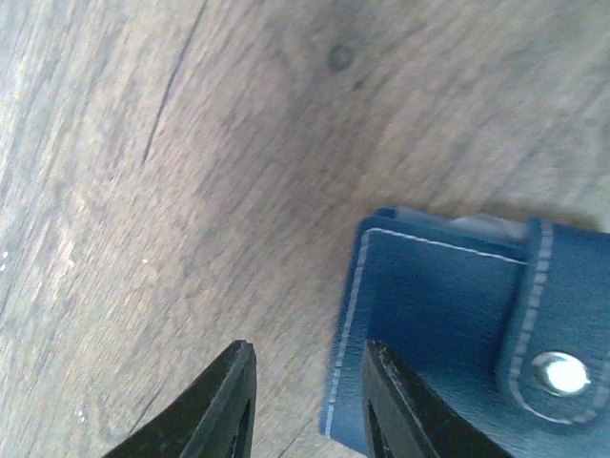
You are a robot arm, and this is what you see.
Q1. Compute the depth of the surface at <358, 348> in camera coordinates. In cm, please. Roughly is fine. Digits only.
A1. 10

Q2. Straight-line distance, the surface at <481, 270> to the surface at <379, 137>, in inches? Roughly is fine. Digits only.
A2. 2

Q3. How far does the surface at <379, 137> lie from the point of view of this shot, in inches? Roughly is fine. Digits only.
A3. 5

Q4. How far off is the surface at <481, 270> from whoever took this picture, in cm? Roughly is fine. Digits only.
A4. 9

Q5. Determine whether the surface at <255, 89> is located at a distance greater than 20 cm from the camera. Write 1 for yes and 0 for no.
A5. 0

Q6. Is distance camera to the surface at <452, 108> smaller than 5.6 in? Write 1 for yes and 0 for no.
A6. 1

